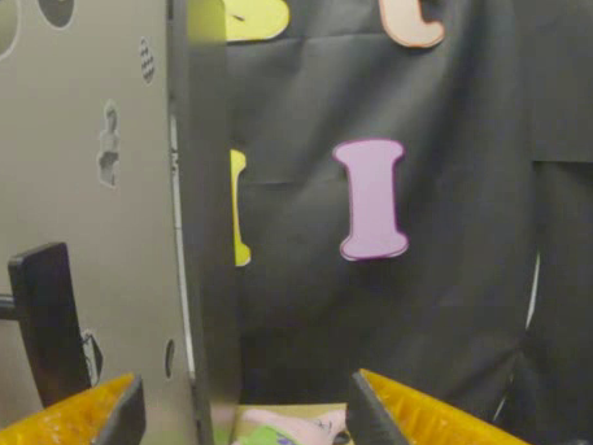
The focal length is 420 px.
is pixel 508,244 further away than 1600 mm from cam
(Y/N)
N

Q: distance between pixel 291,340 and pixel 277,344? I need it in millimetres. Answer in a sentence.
My estimate is 38 mm.

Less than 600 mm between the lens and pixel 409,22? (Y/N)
N

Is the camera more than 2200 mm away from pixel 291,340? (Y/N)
N

